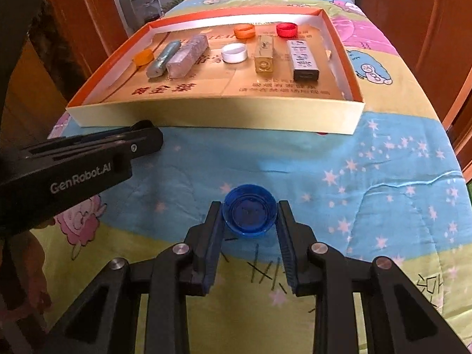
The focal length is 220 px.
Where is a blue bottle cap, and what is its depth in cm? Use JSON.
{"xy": [249, 212], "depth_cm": 11.8}
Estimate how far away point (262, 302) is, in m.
0.097
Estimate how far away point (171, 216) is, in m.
0.132
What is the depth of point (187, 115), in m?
0.166
